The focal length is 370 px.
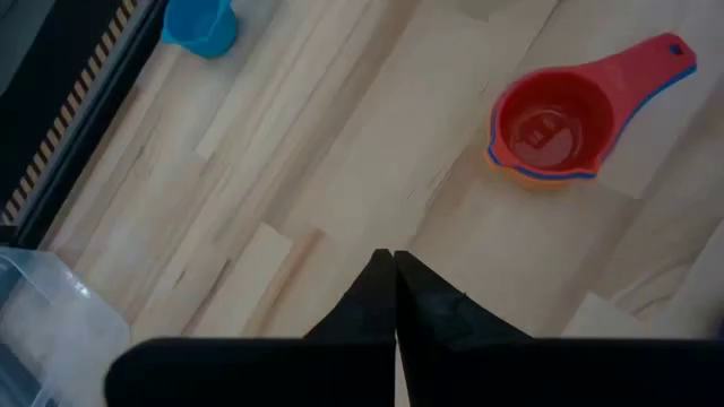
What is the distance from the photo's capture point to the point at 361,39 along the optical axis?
366mm

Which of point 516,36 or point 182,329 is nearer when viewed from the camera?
point 516,36

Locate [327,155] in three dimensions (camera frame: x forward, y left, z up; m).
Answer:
(0.359, 0.036, 0.051)

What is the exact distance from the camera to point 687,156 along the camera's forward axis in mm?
276

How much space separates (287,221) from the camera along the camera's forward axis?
36.1 centimetres

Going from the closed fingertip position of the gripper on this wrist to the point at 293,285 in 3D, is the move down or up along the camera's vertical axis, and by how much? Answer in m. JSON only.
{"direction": "down", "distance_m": 0.056}

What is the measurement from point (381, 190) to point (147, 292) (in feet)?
0.921

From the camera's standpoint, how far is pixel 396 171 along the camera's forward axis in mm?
337

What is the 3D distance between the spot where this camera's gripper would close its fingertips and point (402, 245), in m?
0.219

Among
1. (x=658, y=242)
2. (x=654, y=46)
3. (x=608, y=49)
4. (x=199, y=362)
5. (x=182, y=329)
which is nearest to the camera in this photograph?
(x=199, y=362)

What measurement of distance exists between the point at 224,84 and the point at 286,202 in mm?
160

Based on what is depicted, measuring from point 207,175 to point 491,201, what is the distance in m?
0.292

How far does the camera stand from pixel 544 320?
0.288 m

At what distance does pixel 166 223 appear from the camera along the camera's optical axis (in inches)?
15.81

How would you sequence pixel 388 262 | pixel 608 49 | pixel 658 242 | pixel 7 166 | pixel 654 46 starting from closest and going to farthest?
1. pixel 388 262
2. pixel 654 46
3. pixel 658 242
4. pixel 608 49
5. pixel 7 166

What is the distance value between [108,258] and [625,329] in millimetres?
514

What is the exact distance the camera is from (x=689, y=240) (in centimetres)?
26.9

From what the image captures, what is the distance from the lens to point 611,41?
0.991 ft

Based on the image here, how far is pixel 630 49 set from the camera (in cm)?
24.6

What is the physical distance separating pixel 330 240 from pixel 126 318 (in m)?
0.254

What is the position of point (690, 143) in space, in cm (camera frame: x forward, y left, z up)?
(27.7, -24.9, 4.9)

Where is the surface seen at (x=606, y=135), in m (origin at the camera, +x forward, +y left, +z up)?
(0.243, -0.162, 0.048)

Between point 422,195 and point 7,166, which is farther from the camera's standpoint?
point 7,166

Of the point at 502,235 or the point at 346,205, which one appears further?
the point at 346,205

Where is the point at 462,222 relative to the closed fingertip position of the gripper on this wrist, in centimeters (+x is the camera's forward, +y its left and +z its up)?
(20.6, -7.4, 0.6)

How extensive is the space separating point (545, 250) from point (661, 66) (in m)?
0.148

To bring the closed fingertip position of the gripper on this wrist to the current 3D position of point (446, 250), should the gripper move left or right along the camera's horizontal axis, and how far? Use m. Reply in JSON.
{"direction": "right", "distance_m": 0.060}
